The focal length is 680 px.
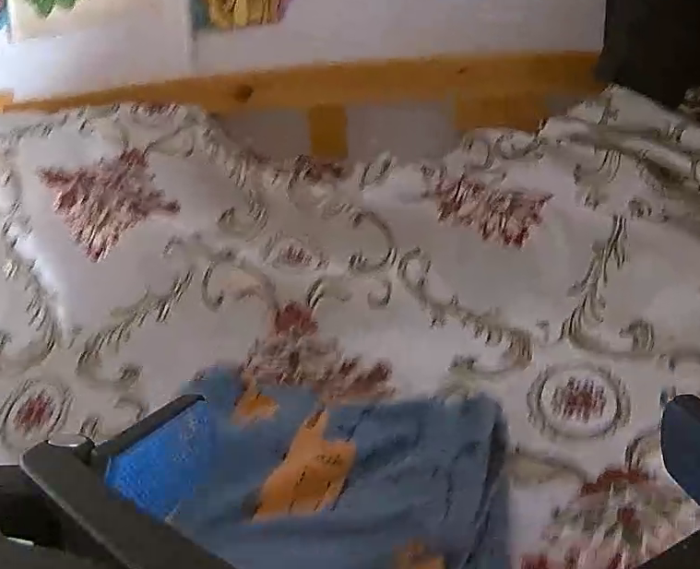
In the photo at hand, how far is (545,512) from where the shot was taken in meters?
0.323

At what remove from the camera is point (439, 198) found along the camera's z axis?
592 millimetres

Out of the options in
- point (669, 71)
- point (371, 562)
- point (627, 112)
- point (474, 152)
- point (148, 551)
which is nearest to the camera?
point (148, 551)

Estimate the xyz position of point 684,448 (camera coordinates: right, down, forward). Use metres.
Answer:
(0.058, 0.030, 0.110)

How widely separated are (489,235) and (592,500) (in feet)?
0.948

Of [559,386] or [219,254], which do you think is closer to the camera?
[559,386]

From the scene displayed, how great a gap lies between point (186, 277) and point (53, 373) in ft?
0.483

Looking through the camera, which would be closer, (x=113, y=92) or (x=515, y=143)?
(x=515, y=143)

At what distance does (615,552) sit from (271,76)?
73.0cm

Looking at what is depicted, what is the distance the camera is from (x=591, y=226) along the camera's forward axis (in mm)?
534

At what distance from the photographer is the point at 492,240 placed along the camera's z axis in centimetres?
56.3

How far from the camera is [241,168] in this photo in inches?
27.17

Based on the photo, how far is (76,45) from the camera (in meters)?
0.925

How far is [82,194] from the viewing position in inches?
25.71

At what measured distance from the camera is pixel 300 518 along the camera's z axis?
0.313 meters

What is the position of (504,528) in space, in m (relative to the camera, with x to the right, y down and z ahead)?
(0.071, 0.118, 0.312)

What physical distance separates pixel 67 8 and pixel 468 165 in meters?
0.637

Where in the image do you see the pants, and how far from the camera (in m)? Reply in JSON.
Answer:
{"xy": [358, 476], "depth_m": 0.339}
